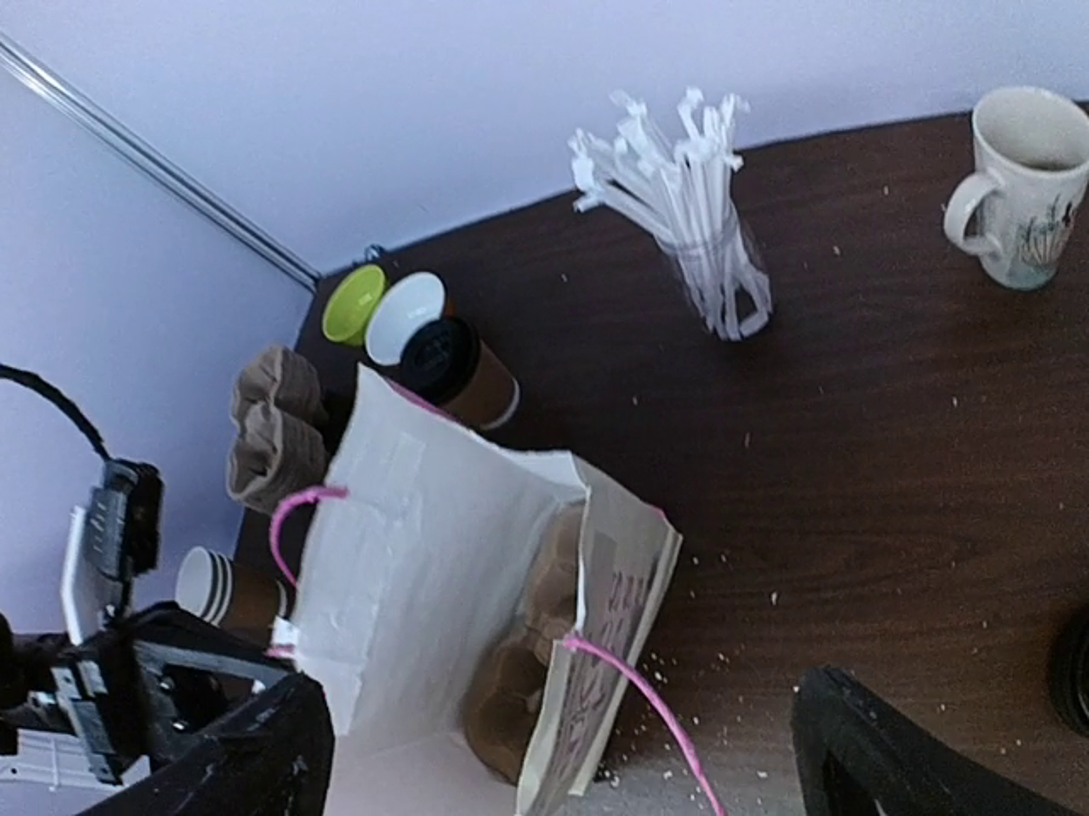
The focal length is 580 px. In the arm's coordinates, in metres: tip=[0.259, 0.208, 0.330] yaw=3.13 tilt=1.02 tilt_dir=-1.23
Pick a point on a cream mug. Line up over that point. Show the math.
Cream mug: at (1023, 194)
Where the gripper would land: (794, 685)
Offset right in the image: about 0.234 m
Offset up in the image: about 0.246 m
Image right, in the arm's axes = (cos(yaw), sin(yaw)) = (cos(3.13), sin(3.13)) = (-1.000, 0.012)
Image up, in the arm's axes = (-sin(yaw), cos(yaw)) = (-0.012, -1.000)
Move = offset right * image right + offset up * image up = 0.234 * (-1.000, 0.012) + 0.246 * (-0.012, -1.000) = (-0.237, -0.243) m
Target = tip + move = (0.259, 0.208) + (-0.237, -0.243) = (0.022, -0.035) m
Distance to move = sqrt((-0.237)^2 + (-0.243)^2) = 0.339 m
Lined up before the move (within 0.02 m)? 0.339 >= 0.02, so no
